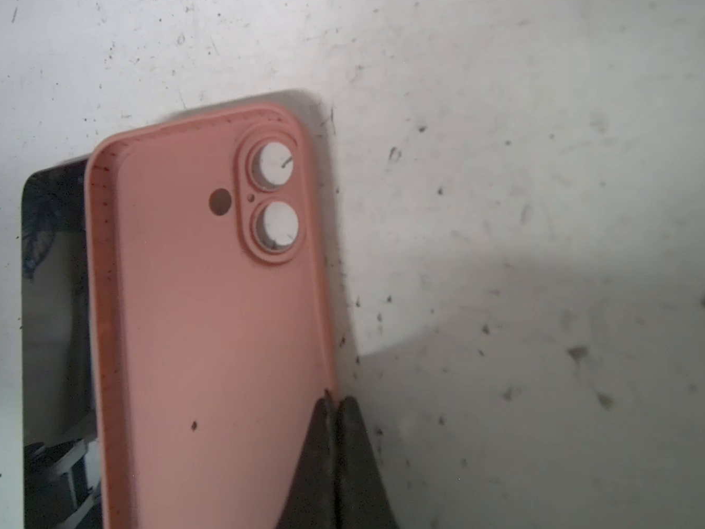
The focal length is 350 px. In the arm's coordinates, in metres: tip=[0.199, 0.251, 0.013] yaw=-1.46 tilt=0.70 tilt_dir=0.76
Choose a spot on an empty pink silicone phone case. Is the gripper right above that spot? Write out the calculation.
Empty pink silicone phone case: pixel (205, 313)
Going straight down, the gripper lands at: (340, 408)
Error right in the picture ≈ -0.043 m
Error up in the picture ≈ 0.023 m
Picture right, in the arm's axes = (cos(yaw), sin(yaw)) = (cos(-1.46), sin(-1.46)) = (0.111, -0.994)
Picture up, in the arm's axes = (-sin(yaw), cos(yaw)) = (0.994, 0.111)
Move = error right · picture right + error up · picture up = -0.043 · (0.111, -0.994) + 0.023 · (0.994, 0.111) = (0.018, 0.045) m
Goal = tip + move = (0.199, 0.251) + (0.018, 0.045) = (0.217, 0.296) m
Distance to move = √(0.018² + 0.045²) = 0.048 m
Lined up (within 0.02 m)? 0.048 ≥ 0.02, so no
